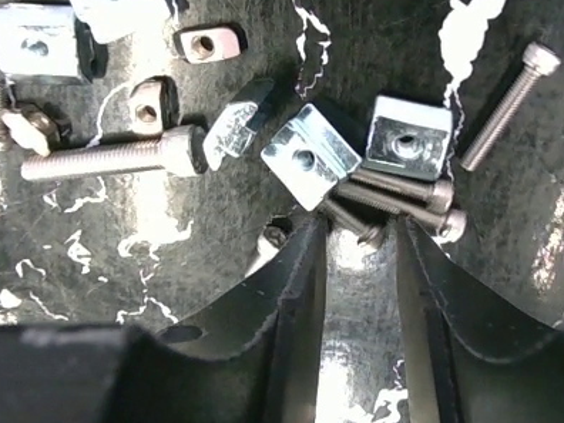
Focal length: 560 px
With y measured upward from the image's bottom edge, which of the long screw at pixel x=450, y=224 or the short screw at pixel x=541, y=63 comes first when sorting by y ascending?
the long screw
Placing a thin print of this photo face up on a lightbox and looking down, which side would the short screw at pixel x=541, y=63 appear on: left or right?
right
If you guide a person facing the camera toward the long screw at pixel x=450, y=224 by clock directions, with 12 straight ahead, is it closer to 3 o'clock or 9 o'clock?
9 o'clock
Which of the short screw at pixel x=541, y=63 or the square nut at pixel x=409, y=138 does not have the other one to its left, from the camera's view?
the square nut
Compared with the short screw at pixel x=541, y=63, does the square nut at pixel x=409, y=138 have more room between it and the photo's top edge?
yes
